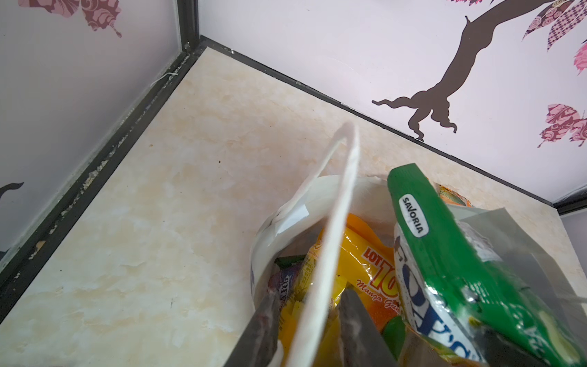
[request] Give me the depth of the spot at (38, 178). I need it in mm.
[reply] About 331 mm from the camera.
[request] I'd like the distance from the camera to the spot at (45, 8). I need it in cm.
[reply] Depth: 26.2 cm.
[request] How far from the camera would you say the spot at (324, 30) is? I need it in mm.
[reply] It's 482 mm away.
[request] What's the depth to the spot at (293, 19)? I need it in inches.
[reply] 18.8 in from the camera.
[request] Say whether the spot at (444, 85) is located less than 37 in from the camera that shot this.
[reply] Yes.
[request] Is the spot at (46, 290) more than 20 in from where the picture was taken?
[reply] No.
